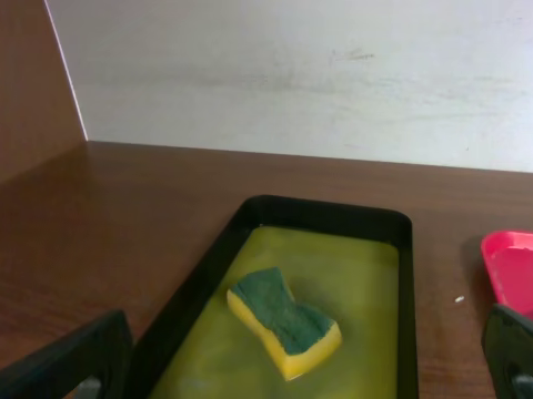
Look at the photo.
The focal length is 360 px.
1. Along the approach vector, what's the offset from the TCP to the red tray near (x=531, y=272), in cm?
23.0
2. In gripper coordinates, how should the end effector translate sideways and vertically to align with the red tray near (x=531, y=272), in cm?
22.9 to the right, 15.7 down
